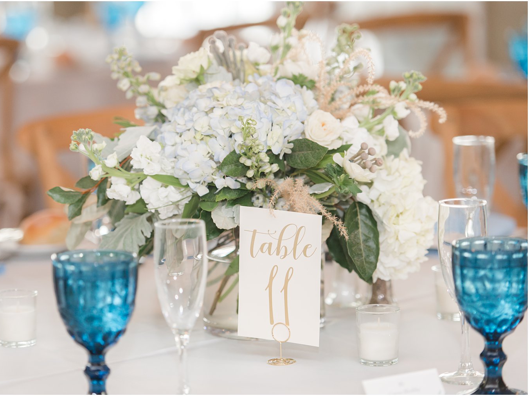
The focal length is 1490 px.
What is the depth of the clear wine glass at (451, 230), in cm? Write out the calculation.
Opposite edges: (461, 198), (461, 385)
Actual size ~ 21.4 cm
Size in pixels = 385 - 198 = 187 px
Depth = focal length * actual size / size in pixels = 1490 * 21.4 / 187 = 170.5 cm
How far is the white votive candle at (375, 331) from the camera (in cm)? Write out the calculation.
Opposite edges: (377, 304), (377, 366)
Actual size ~ 7.3 cm
Size in pixels = 366 - 304 = 62 px
Depth = focal length * actual size / size in pixels = 1490 * 7.3 / 62 = 175.4 cm
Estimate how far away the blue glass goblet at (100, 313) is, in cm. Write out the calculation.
Opposite edges: (94, 250), (94, 394)
Actual size ~ 15.2 cm
Size in pixels = 394 - 250 = 144 px
Depth = focal length * actual size / size in pixels = 1490 * 15.2 / 144 = 157.3 cm
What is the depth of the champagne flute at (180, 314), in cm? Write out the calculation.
Opposite edges: (181, 218), (181, 394)
Actual size ~ 19.0 cm
Size in pixels = 394 - 218 = 176 px
Depth = focal length * actual size / size in pixels = 1490 * 19.0 / 176 = 160.9 cm
